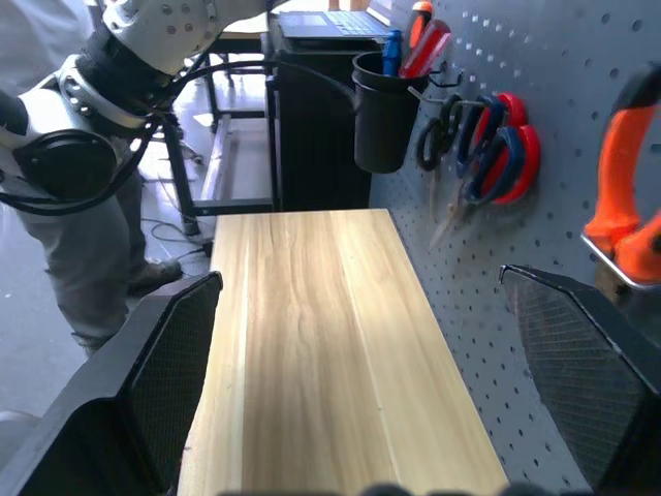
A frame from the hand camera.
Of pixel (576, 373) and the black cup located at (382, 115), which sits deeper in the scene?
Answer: the black cup located at (382, 115)
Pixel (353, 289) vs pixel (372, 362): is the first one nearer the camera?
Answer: no
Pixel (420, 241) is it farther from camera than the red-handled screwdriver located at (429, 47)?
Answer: yes
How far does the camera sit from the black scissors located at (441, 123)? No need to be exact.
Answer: 16in
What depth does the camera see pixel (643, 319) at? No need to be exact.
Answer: 8in
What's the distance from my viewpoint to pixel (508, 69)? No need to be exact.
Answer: 12in
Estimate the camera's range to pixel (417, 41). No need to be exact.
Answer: 16in
